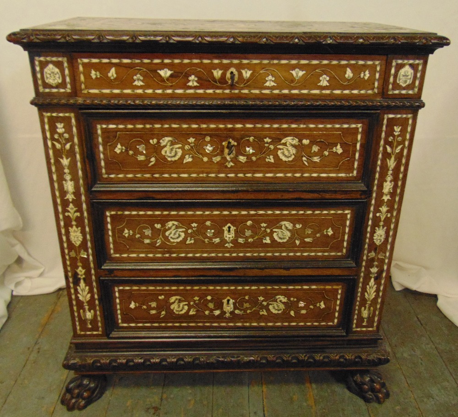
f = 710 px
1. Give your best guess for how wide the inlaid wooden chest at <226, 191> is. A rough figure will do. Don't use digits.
eighty-nine centimetres
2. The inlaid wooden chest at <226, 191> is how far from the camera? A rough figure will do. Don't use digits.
one hundred seventy-two centimetres
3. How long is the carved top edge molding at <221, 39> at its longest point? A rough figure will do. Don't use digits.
ninety-seven centimetres
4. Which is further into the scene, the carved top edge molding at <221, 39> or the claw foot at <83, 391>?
the claw foot
